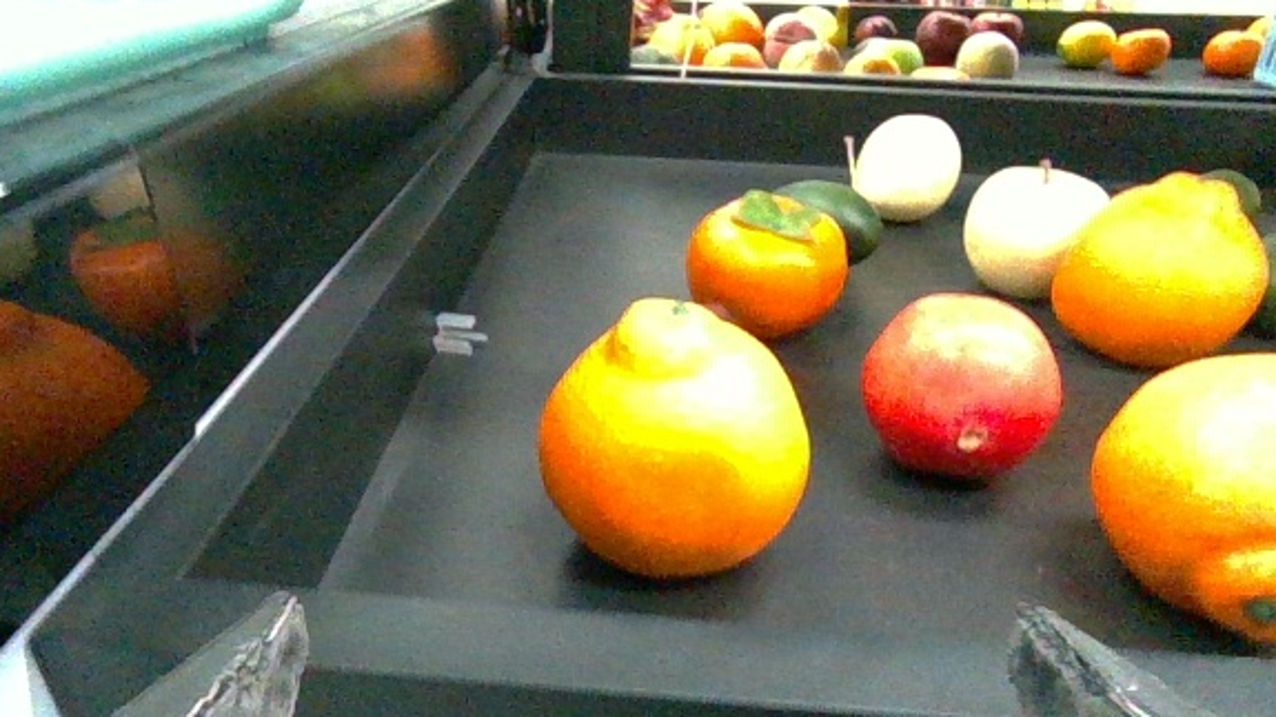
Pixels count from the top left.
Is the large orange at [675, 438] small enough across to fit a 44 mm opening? No.
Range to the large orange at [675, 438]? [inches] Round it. Looks like 11 in.
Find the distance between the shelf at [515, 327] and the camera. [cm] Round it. It's about 52 cm away.
